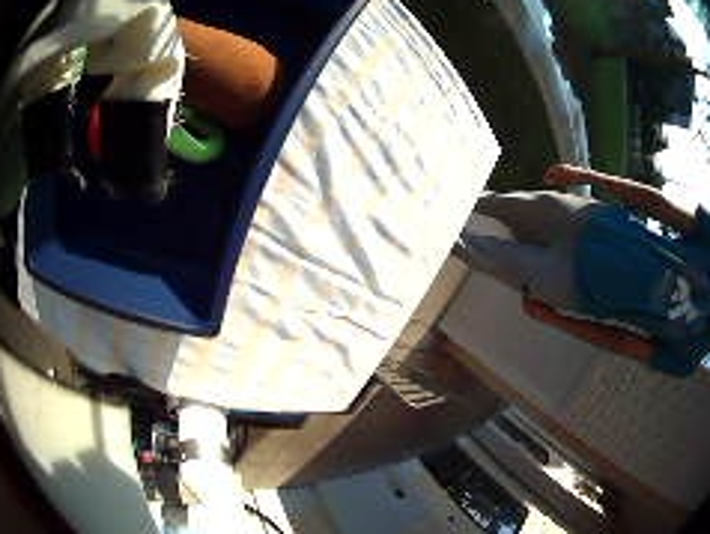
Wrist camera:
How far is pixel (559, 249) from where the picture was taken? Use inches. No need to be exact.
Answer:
26 inches.
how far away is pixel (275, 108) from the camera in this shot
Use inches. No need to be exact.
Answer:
6 inches.
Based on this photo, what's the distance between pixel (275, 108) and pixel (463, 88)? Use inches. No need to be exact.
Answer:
14 inches.
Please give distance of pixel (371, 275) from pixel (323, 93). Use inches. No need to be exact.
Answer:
11 inches.
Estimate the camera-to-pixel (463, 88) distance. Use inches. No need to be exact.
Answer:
12 inches.
